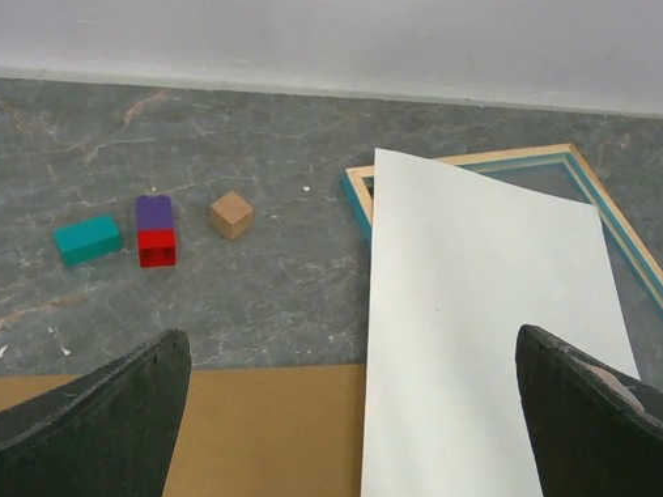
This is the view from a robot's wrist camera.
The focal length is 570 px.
Between the surface at (630,476) and the surface at (302,11), the more distant from the lens is the surface at (302,11).
Between the surface at (387,362) and the surface at (519,122), the more distant from the lens is the surface at (519,122).
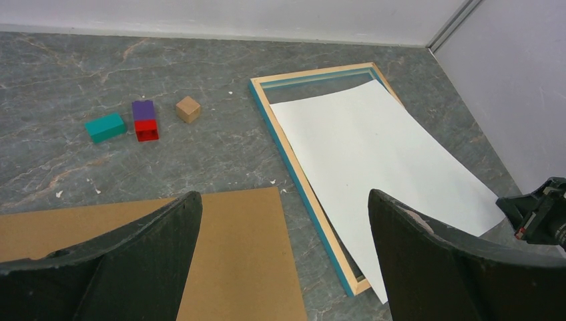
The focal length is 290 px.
Between the surface at (27,160) and the surface at (176,252), the more distant from the lens is the surface at (27,160).
Between the surface at (356,190) and the surface at (528,114), the more distant from the lens is the surface at (528,114).
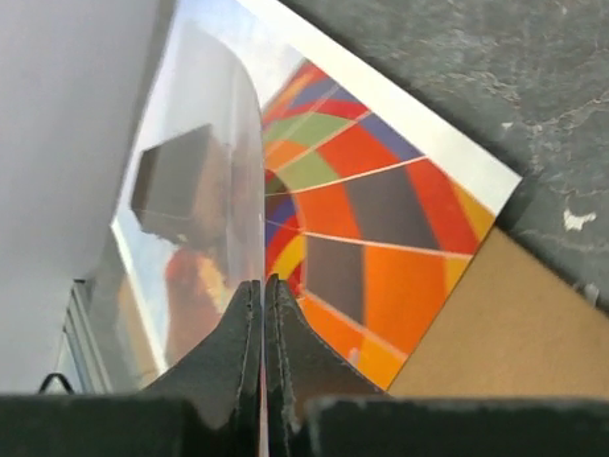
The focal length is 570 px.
Between the surface at (229,177) and the surface at (53,41), the more distant from the lens is the surface at (53,41).
Between the surface at (44,381) and the surface at (494,130), the more distant from the lens is the surface at (44,381).
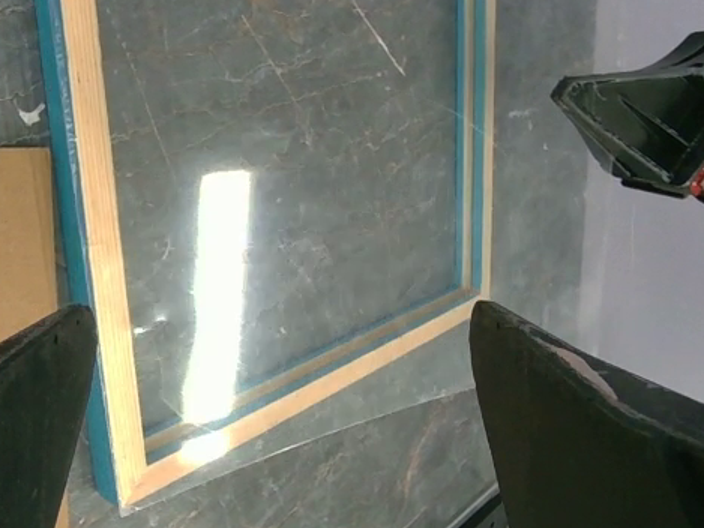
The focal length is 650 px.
Between the surface at (282,486) and the surface at (114,393), the more distant from the lens is the surface at (282,486).
Between the surface at (560,281) and the surface at (162,264), the more distant from the lens is the surface at (560,281).
